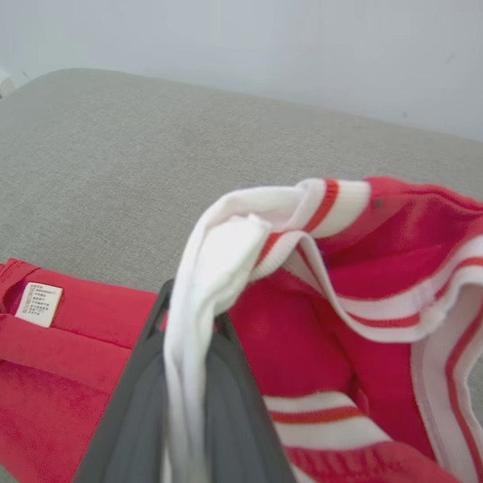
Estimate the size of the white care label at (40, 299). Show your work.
Physical span ≈ 2.8 cm
Edge pixels: (32, 322), (45, 285)
Span in the image = √((45 − 32)² + (322 − 285)²) = 39 px
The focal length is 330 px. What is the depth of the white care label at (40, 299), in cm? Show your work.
Distance = focal length × physical span / span in the image = 330 × 2.8 / 39 = 23.7 cm
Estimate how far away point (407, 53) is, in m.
0.43
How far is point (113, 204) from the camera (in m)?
0.30
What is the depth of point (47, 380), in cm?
21.6
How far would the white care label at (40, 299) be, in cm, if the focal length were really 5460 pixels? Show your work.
Distance = focal length × physical span / span in the image = 5460 × 2.8 / 39 = 392.0 cm
